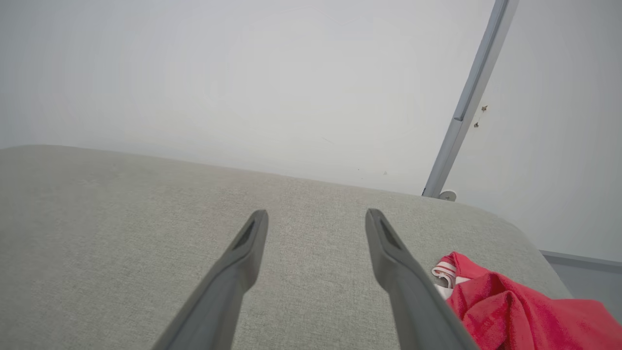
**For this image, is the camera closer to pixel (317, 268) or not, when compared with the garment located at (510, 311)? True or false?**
False

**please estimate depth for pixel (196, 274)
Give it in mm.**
251 mm, roughly.

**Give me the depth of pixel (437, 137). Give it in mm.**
It's 542 mm away.

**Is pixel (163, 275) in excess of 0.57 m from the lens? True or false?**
False

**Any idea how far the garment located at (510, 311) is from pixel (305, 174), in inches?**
Approximately 19.3 in.

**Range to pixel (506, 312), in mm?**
It's about 183 mm away.

